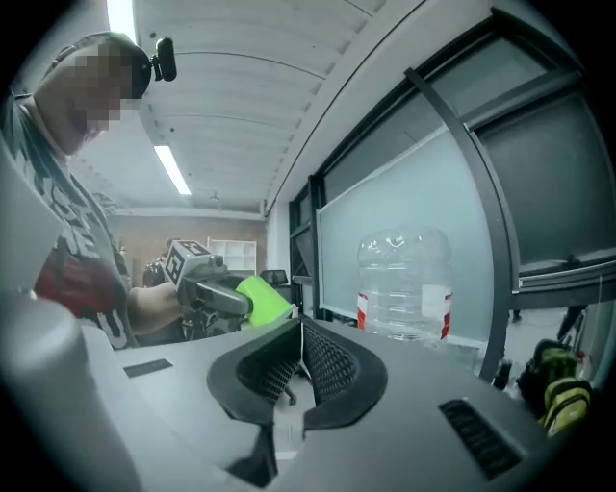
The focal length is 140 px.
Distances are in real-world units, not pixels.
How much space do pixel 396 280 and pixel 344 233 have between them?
1.18 m

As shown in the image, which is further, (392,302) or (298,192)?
(298,192)

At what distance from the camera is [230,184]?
7.912 feet

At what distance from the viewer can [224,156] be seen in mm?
1728

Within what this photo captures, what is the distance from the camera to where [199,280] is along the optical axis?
7.45 inches

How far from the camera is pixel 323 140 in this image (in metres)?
1.36

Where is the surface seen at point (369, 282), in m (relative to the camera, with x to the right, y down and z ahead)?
(0.142, 0.086, 0.331)

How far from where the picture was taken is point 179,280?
0.587 feet

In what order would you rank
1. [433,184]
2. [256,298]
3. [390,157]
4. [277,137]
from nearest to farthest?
[256,298] < [433,184] < [390,157] < [277,137]

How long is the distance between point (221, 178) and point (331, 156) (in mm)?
1927

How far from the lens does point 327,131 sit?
122.6cm

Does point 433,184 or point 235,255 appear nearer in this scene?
point 433,184

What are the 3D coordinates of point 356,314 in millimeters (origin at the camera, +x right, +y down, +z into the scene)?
(424, 623, 1217)

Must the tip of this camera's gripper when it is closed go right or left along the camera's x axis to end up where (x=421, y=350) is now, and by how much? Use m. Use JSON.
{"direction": "right", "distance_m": 0.068}

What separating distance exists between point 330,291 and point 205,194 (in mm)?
2974

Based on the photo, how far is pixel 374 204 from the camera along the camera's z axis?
1.08 meters

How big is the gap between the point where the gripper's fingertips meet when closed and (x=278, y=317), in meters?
0.07

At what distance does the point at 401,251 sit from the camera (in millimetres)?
275

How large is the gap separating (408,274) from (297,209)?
2631 millimetres

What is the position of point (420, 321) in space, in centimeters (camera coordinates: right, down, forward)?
(21.9, 15.0, 22.9)

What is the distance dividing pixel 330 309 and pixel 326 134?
1888 millimetres

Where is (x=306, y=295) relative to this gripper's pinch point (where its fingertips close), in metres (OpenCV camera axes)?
(-0.048, 0.764, 2.225)

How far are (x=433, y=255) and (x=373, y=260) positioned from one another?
0.13 m

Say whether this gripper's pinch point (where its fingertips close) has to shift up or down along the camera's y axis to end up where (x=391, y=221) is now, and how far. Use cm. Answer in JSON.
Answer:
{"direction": "up", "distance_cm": 23.0}

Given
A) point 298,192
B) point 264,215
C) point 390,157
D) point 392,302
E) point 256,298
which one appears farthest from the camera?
point 264,215

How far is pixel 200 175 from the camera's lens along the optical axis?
6.572ft

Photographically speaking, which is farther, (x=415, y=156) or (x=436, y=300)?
(x=415, y=156)
